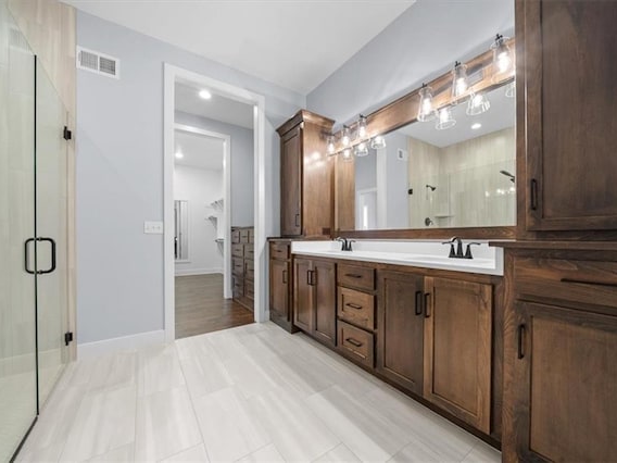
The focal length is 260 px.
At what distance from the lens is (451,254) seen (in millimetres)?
1803

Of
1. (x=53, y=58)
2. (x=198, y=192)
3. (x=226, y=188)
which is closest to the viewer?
(x=53, y=58)

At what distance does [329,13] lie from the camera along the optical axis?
2297 mm

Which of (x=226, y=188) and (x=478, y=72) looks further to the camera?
(x=226, y=188)

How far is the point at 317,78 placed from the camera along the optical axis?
3234mm

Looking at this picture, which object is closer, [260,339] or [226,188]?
[260,339]

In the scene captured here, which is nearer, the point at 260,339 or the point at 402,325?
the point at 402,325

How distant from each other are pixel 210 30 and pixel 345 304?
2.79 m

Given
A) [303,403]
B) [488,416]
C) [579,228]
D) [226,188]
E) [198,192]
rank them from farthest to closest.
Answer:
[198,192] → [226,188] → [303,403] → [488,416] → [579,228]

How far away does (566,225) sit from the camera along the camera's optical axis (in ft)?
3.19

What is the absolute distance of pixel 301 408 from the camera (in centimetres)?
154

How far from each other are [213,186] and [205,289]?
360cm

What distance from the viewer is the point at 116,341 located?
232 centimetres

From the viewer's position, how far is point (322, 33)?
253 cm

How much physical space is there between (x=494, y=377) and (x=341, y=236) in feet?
6.33

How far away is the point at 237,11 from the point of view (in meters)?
2.27

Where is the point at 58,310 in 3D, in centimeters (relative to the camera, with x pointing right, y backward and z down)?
(-182, -191, 57)

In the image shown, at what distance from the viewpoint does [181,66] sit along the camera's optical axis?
2705 mm

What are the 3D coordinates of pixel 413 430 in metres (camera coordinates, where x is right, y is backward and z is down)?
(0.55, -1.36, 1.04)

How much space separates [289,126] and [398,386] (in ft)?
9.07

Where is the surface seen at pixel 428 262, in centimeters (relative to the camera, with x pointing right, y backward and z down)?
(69, -150, 18)

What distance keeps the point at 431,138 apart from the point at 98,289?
121 inches

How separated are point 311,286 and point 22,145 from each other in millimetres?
2123
